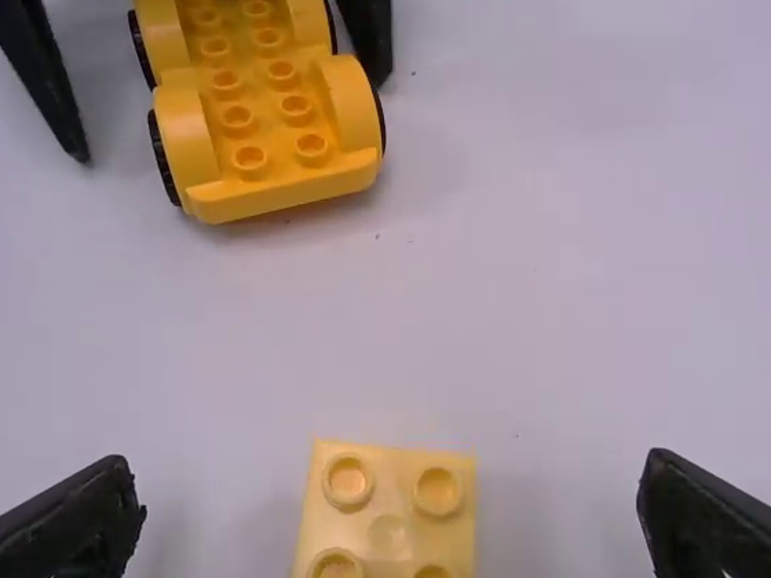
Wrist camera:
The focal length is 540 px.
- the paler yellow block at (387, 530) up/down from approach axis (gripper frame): Down by 8 millimeters.
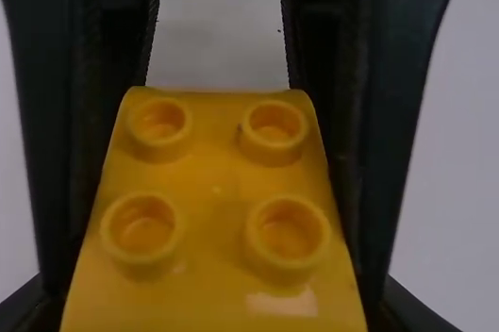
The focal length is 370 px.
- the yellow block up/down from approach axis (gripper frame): Up by 34 millimeters.
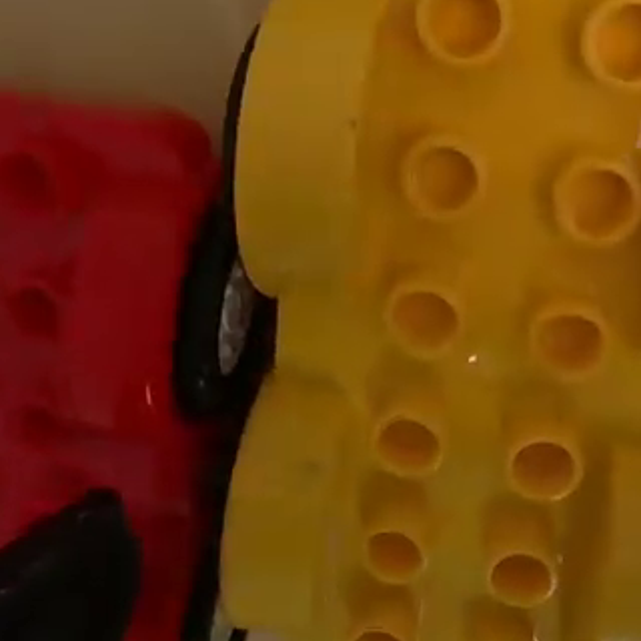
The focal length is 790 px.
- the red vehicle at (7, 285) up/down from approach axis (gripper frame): Up by 30 millimeters.
